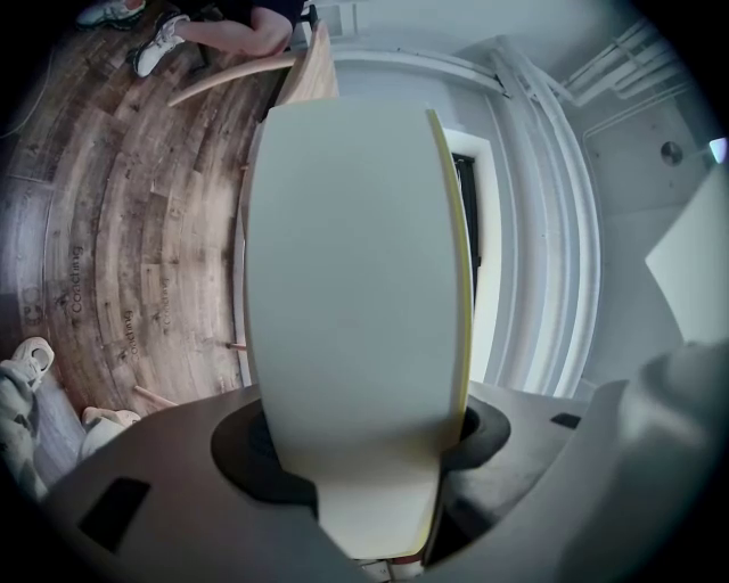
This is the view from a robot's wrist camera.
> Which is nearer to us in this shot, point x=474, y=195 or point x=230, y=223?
Point x=230, y=223.
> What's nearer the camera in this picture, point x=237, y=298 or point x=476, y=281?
Point x=237, y=298.
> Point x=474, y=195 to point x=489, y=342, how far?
Approximately 1187 mm.
